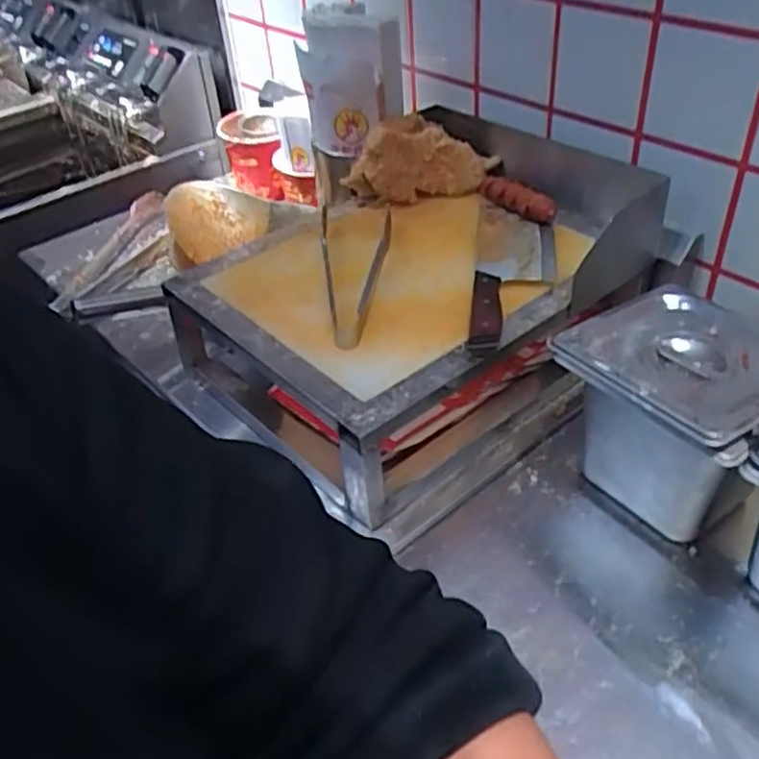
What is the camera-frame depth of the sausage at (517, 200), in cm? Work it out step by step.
Edge pixels: (481, 183), (554, 217)
True span across the line of sight ~ 9.4 cm
Span in pixels = sqrt((554 - 481)**2 + (217 - 183)**2) = 81 px
Focal length ~ 750 px
Depth = focal length * true span / span in pixels = 750 * 9.4 / 81 = 87.0 cm
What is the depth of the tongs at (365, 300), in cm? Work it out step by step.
Edge pixels: (389, 207), (339, 348)
True span across the line of sight ~ 15.9 cm
Span in pixels = sqrt((389 - 339)**2 + (348 - 207)**2) = 150 px
Depth = focal length * true span / span in pixels = 750 * 15.9 / 150 = 79.5 cm
